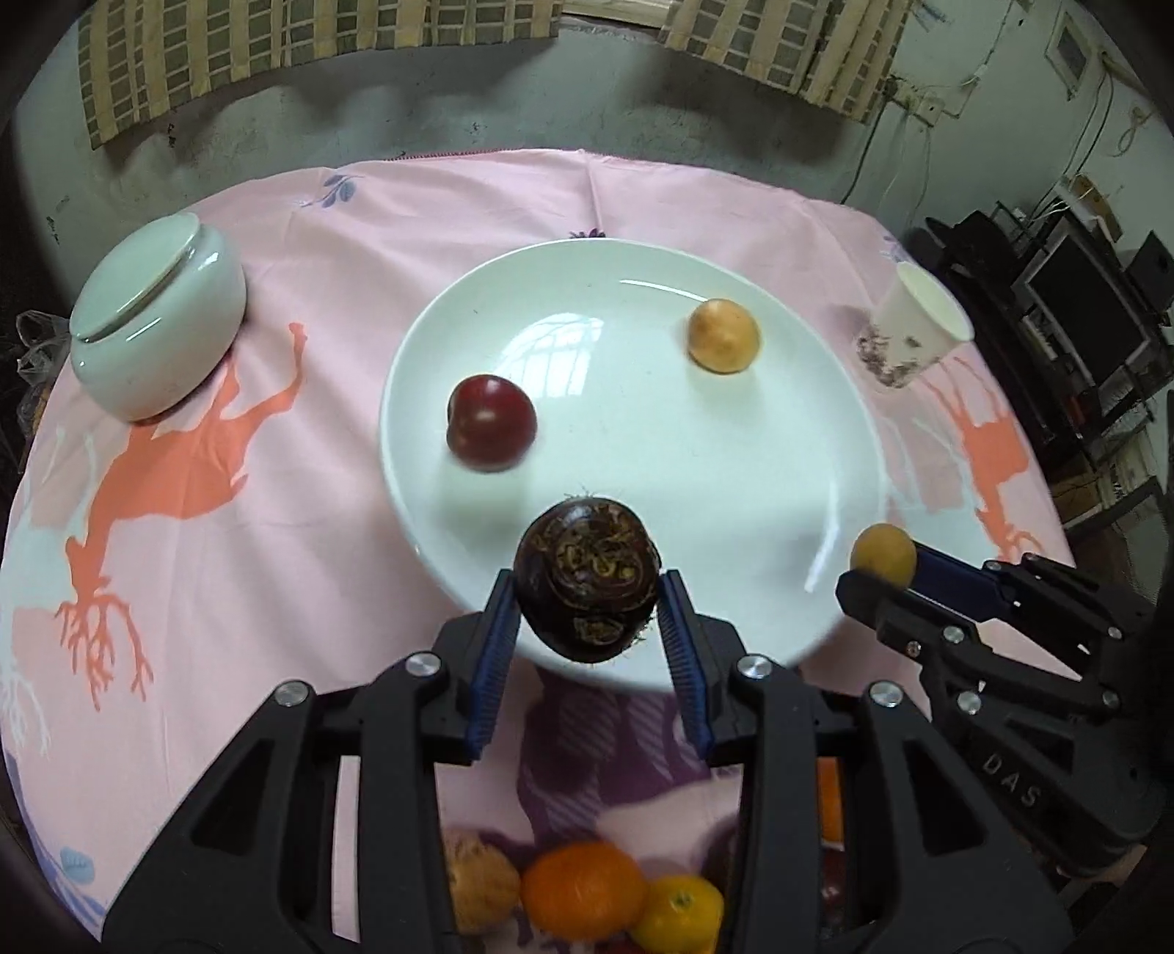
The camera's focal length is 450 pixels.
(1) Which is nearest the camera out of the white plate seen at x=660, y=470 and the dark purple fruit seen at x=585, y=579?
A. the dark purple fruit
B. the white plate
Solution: A.
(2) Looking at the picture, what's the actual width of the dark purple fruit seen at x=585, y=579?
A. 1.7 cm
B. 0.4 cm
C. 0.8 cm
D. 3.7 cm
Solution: D.
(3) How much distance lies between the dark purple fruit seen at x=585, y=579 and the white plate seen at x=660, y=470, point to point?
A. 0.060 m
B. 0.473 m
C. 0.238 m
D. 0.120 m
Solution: D.
